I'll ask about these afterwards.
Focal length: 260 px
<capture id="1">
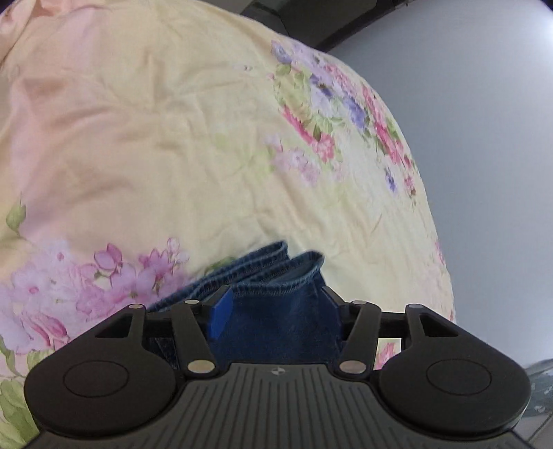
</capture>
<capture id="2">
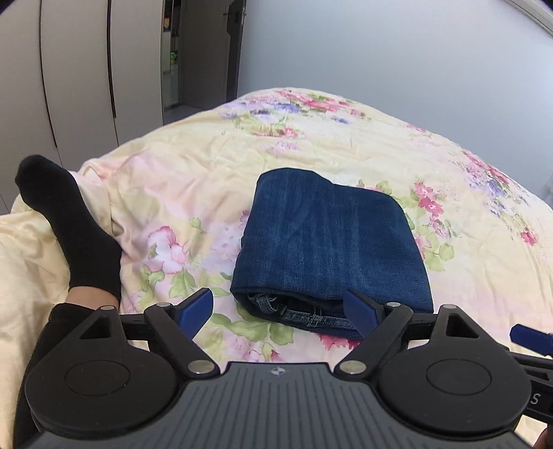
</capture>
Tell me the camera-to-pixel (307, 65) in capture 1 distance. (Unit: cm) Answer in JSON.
{"answer_cm": 40.2}
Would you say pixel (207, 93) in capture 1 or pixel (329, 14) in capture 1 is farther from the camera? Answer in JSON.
{"answer": "pixel (329, 14) in capture 1"}
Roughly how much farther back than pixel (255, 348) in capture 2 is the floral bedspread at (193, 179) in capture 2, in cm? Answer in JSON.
{"answer_cm": 18.6}
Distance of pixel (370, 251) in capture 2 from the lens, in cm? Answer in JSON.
{"answer_cm": 26.1}
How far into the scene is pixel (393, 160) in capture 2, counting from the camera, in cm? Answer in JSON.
{"answer_cm": 64.7}
